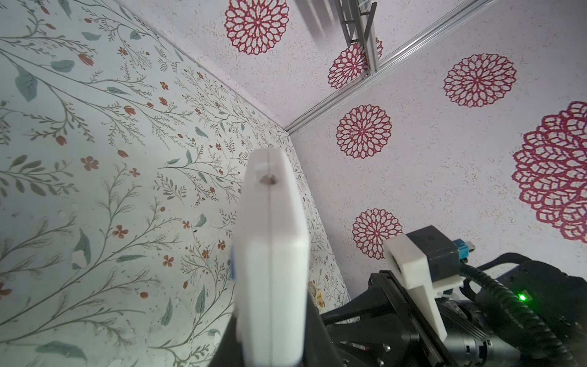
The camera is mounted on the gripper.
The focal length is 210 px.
Relative to the camera, point (433,259) sits at a depth of 16 cm.
Relative to the camera, point (363,221) sits at a depth of 78 cm.
Relative to the camera, point (157,89) sits at a depth of 36 cm.
